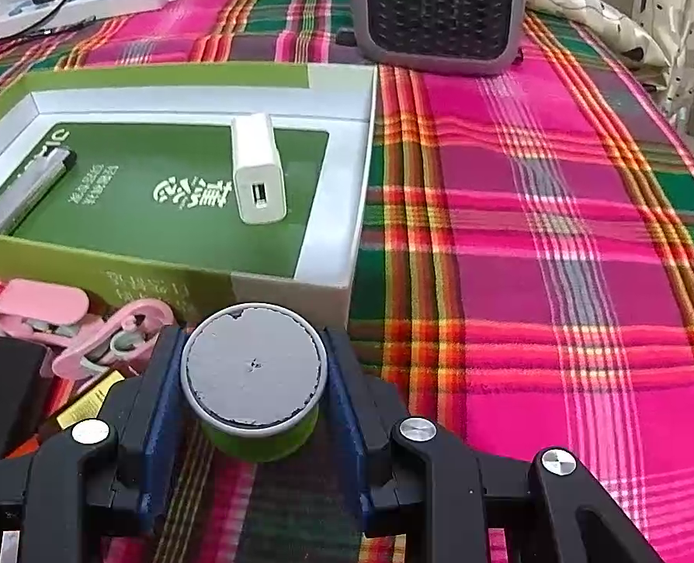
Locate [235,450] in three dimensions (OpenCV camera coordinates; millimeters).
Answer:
(-26, 43, 112)

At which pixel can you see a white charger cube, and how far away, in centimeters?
[257, 166], 18.7 centimeters

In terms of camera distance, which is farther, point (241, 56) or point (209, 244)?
point (241, 56)

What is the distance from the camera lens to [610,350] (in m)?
0.173

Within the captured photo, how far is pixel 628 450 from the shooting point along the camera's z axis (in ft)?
0.482

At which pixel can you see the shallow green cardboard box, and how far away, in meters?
[127, 263], 0.152 meters

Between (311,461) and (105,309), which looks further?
(105,309)

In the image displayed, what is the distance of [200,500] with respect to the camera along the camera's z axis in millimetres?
137

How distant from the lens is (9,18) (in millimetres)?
384

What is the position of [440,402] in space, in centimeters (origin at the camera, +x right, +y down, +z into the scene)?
(3.4, 4.2, 16.2)

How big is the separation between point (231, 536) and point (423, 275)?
0.122 m

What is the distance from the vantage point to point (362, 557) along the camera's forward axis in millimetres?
129

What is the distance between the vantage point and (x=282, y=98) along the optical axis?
0.254 meters

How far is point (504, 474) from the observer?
3.22 inches

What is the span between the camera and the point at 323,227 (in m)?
0.210

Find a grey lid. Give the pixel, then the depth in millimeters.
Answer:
(253, 377), 106 millimeters

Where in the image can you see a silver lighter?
(26, 187)

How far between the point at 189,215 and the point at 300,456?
0.408 ft

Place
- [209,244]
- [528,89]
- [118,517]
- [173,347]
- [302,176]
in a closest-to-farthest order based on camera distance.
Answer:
[118,517]
[173,347]
[209,244]
[302,176]
[528,89]

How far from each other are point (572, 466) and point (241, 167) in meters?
0.161

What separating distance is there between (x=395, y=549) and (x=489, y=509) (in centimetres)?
6.8
